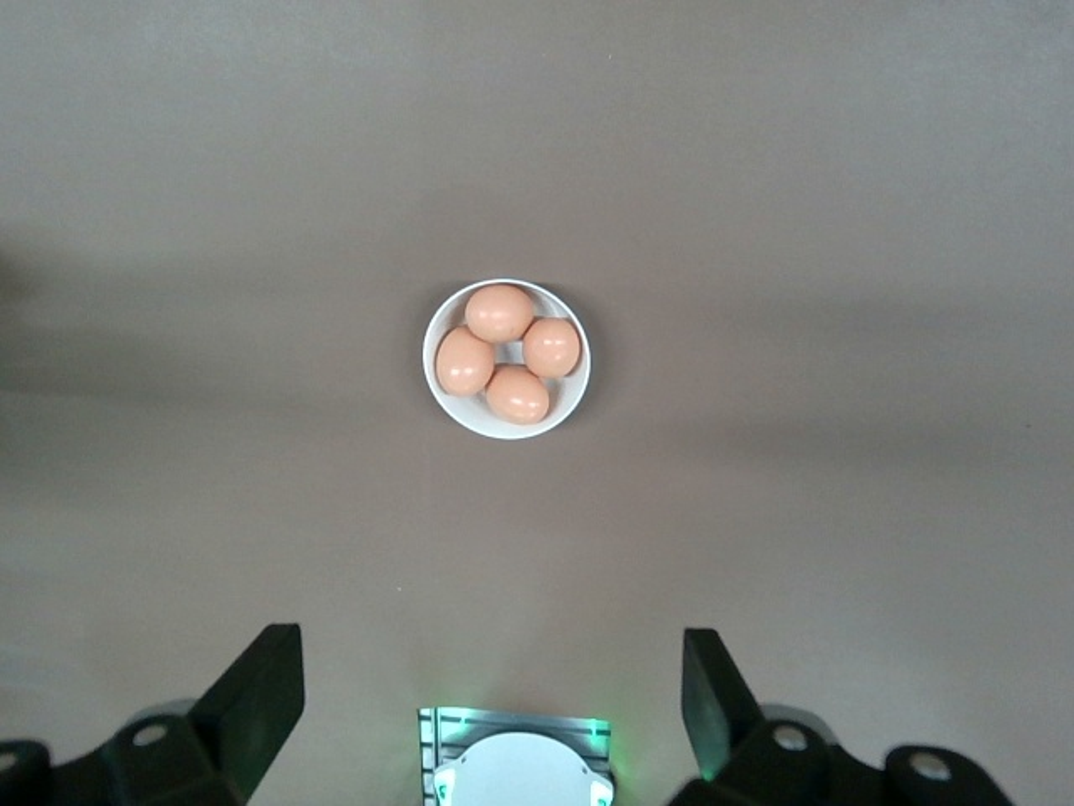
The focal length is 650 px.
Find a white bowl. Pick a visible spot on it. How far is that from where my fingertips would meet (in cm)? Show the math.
Where the fingertips would meet: pixel (498, 642), depth: about 16.4 cm
White bowl: pixel (472, 412), depth: about 48.1 cm
Ahead = object depth - fingertip depth = 48.1 - 16.4 = 31.7 cm
Right of the fingertips: about -4.0 cm
Down from the fingertips: about -5.5 cm
Distance = sqrt(ahead^2 + right^2 + down^2) = sqrt(31.7^2 + (-4.0)^2 + (-5.5)^2) = 32.4 cm
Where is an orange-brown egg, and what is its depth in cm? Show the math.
Pixel: (516, 395)
Opposite edges: (490, 381), (548, 410)
Size in the image = sqrt((548 - 490)^2 + (410 - 381)^2) = 65 px
Physical size: about 4.7 cm
Distance from the camera = focal length * physical size / size in the image = 650 * 4.7 / 65 = 47.0 cm
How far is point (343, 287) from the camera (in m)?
0.493
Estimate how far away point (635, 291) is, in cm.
47.9
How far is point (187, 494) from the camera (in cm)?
57.4
